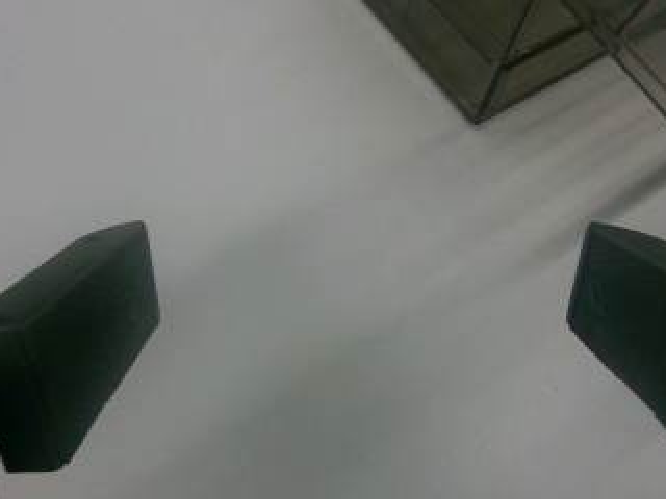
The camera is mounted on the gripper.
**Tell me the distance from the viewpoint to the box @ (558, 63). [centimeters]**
20 centimeters

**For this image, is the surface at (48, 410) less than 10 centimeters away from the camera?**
Yep

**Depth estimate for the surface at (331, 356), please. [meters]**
0.17 meters

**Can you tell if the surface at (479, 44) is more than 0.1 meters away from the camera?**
Yep

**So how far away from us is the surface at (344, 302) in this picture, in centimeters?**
18 centimeters

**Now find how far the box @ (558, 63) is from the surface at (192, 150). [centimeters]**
17 centimeters

